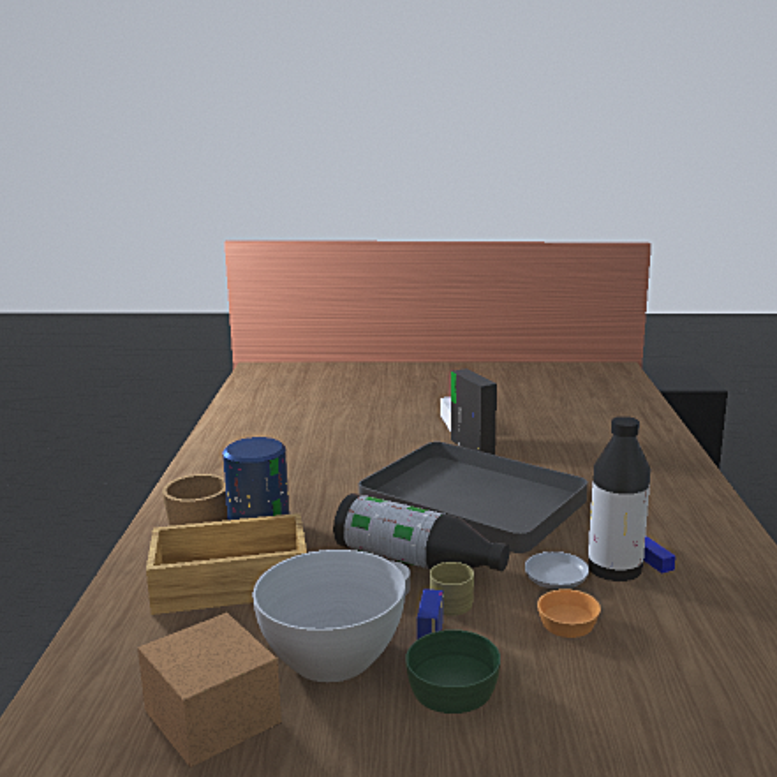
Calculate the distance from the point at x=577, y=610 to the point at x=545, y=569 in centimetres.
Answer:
~8.9 cm
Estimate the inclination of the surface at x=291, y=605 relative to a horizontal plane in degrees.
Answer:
~65°
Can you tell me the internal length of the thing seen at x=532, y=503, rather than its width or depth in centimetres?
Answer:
~25.2 cm
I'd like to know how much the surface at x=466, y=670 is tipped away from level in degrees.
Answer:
~0°
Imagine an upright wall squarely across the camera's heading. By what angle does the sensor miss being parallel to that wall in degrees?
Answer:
~19°
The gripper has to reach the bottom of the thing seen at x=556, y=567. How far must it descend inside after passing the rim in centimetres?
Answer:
~0.9 cm
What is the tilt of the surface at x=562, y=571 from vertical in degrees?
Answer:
~88°
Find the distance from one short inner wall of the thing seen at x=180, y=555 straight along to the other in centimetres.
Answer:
~14.9 cm
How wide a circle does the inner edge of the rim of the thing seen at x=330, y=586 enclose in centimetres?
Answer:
~13.7 cm
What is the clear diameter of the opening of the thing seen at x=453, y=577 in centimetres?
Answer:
~4.4 cm
